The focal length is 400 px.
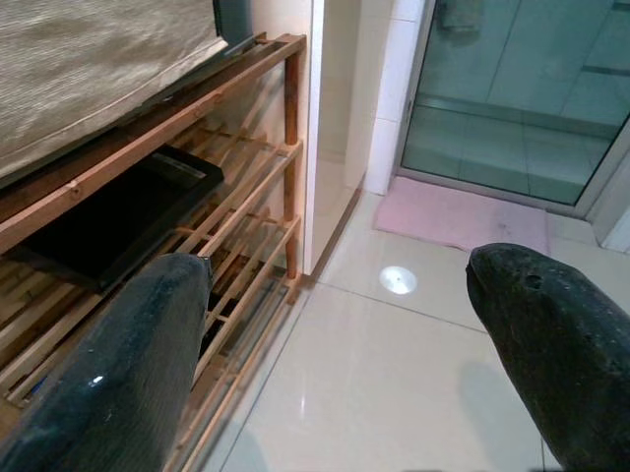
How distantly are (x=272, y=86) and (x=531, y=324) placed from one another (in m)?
0.669

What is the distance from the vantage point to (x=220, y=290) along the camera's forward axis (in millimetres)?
745

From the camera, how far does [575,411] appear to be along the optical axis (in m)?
0.066

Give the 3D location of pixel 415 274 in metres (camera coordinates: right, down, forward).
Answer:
(0.270, 0.119, 1.038)

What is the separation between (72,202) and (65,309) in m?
0.238

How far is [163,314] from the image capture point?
0.069 metres

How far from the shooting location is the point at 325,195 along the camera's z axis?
2.938 ft

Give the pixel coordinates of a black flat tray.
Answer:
[119,215]

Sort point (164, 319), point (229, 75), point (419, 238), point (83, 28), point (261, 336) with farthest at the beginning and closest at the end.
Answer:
point (419, 238) → point (261, 336) → point (229, 75) → point (83, 28) → point (164, 319)

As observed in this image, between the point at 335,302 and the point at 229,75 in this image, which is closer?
the point at 229,75

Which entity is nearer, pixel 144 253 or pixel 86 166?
pixel 86 166

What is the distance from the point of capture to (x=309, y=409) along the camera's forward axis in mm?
796

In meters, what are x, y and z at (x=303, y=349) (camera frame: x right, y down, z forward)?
(-0.020, 0.267, 0.883)

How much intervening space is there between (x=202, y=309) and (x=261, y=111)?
0.671 meters

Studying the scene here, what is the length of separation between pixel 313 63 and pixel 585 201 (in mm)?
1003

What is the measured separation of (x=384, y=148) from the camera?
120.4 centimetres

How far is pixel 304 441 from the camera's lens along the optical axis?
0.755 m

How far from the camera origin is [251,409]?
0.791 m
